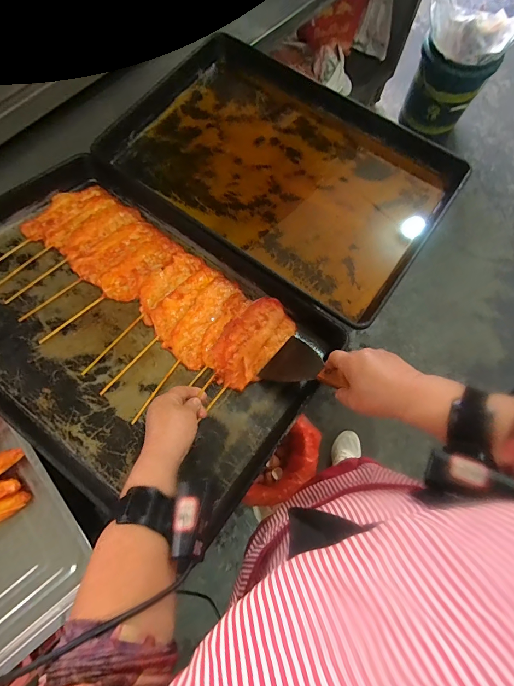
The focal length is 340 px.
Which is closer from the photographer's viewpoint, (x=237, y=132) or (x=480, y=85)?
(x=237, y=132)

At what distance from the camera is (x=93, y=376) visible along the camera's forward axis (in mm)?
506

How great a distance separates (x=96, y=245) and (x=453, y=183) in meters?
0.672

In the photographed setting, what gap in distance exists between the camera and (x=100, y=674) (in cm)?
23.6

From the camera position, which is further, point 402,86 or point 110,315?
point 402,86

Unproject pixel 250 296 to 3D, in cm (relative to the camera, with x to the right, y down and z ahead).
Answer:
(-1.1, -8.2, 60.7)

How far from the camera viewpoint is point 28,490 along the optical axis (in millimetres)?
468

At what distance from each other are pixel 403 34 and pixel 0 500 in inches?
75.00

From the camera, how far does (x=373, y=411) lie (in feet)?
1.235

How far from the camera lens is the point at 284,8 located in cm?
90.5

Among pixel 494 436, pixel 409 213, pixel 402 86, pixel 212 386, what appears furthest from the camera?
pixel 402 86

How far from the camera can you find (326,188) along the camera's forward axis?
658 millimetres

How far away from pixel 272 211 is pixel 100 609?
615mm

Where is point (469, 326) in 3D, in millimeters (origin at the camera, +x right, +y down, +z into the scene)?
(894, -68, 1427)

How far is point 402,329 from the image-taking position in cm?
136.9

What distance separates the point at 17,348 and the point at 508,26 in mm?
1731

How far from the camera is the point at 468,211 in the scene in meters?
1.472

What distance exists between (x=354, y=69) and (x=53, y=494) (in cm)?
189.7

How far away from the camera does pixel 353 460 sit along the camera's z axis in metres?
0.725

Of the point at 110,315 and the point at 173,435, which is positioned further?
the point at 110,315

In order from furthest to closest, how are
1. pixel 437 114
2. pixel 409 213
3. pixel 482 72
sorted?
1. pixel 437 114
2. pixel 482 72
3. pixel 409 213

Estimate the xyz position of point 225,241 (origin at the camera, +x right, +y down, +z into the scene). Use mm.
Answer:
(-54, -171, 574)

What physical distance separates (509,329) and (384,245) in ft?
3.749
